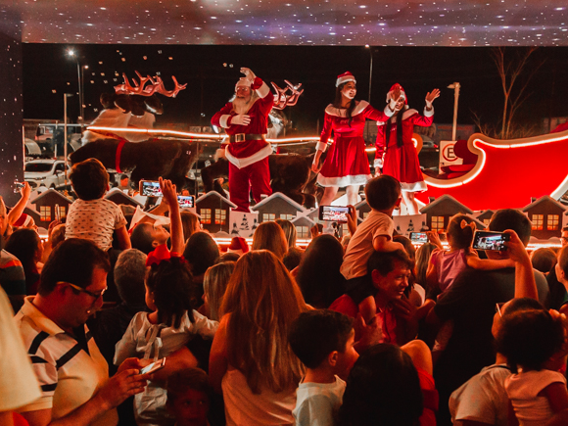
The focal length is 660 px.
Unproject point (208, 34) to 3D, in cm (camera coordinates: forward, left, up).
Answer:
(1135, 127, 293)

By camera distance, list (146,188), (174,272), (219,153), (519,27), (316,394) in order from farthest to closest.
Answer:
1. (219,153)
2. (519,27)
3. (146,188)
4. (174,272)
5. (316,394)

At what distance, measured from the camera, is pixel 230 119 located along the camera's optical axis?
36.0ft

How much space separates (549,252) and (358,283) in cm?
141

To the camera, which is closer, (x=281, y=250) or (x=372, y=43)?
(x=281, y=250)

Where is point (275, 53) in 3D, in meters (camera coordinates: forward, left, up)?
(12.51, 0.16, 2.89)

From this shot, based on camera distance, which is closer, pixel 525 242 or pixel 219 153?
pixel 525 242

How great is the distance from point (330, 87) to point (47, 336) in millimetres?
11009

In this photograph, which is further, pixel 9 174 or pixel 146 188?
pixel 9 174

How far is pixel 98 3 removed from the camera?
30.0ft

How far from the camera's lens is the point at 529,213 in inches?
331

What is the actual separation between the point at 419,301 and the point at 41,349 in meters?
2.43

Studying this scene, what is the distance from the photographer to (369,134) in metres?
12.5

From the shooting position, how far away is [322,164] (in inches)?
441

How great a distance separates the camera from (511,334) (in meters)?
2.14

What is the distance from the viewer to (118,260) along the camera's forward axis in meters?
3.27

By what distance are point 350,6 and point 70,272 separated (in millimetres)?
7785

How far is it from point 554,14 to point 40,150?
902 centimetres

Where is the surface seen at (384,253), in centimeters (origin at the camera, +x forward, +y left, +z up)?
(311, -47, -19)

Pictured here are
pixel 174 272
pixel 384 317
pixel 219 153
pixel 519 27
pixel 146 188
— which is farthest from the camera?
pixel 219 153

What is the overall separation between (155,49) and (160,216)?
7.03 metres

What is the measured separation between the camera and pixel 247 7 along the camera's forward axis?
9.36 m

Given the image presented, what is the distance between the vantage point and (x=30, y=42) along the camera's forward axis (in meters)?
12.5
